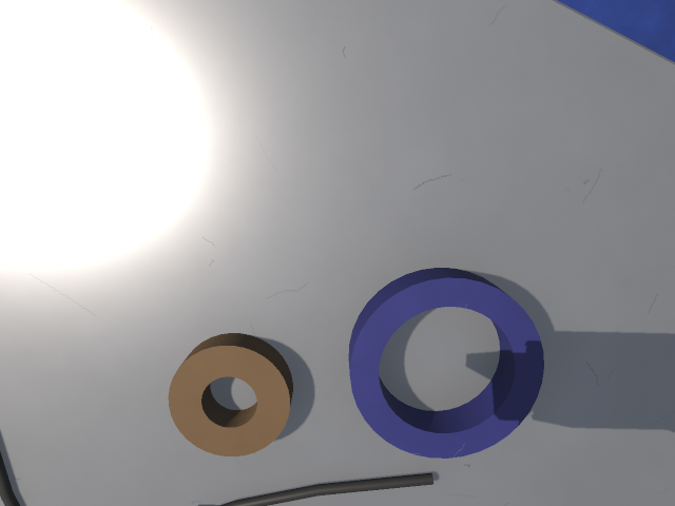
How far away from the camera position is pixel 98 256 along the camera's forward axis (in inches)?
10.44

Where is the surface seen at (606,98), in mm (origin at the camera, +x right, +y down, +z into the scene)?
(147, -84, 250)

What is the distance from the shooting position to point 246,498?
0.296m

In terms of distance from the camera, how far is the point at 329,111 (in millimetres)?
250

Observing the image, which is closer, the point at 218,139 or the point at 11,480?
the point at 218,139

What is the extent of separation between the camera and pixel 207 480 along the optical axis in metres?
0.294

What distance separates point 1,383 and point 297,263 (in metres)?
0.197

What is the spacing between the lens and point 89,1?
23.8 centimetres

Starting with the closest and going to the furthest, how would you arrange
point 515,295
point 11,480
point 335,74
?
point 335,74, point 515,295, point 11,480

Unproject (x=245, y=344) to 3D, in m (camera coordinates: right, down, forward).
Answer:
(-0.053, 0.052, 0.261)

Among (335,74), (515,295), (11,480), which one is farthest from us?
(11,480)

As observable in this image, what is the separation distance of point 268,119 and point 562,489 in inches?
11.65

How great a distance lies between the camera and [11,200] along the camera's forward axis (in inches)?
10.17

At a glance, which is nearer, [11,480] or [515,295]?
[515,295]

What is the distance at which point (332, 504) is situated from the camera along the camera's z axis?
11.76 inches

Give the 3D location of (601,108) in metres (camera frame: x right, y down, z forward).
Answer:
(0.145, -0.079, 0.251)

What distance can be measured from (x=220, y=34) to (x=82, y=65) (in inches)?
3.00

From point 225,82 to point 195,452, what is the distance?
0.738 feet

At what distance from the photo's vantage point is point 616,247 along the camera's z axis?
10.47 inches

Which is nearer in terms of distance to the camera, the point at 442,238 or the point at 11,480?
the point at 442,238

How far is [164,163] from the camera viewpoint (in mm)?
255

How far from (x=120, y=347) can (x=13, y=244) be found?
84mm

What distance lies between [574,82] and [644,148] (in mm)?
55
